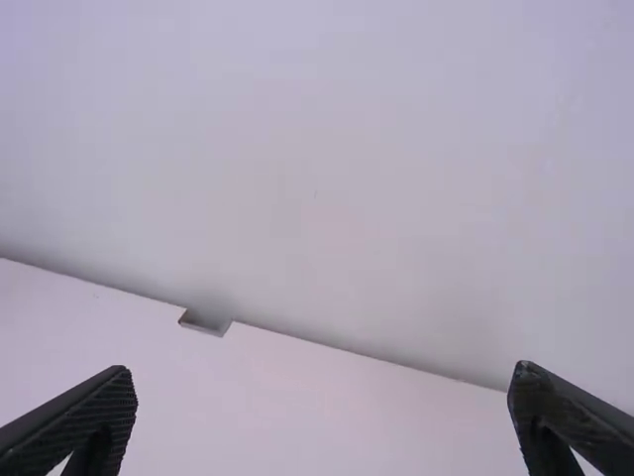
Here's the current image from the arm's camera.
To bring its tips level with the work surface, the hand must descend 30.0 cm.
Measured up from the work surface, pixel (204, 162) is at 20.4 cm.
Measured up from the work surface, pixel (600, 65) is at 35.7 cm.
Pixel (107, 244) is 5.4 cm above the work surface.
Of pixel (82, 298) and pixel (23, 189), pixel (82, 298) is lower.
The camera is 38.0 cm above the work surface.
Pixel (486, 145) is 28.0 cm above the work surface.
